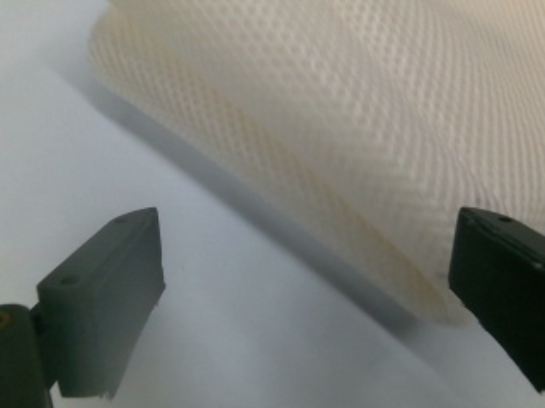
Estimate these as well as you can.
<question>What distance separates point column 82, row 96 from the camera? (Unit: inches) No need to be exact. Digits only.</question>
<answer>8</answer>
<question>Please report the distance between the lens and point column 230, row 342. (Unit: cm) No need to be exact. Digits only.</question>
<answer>15</answer>
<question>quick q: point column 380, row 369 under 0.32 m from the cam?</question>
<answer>yes</answer>
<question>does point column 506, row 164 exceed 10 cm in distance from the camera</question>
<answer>yes</answer>
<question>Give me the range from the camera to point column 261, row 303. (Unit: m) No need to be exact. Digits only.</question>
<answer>0.15</answer>
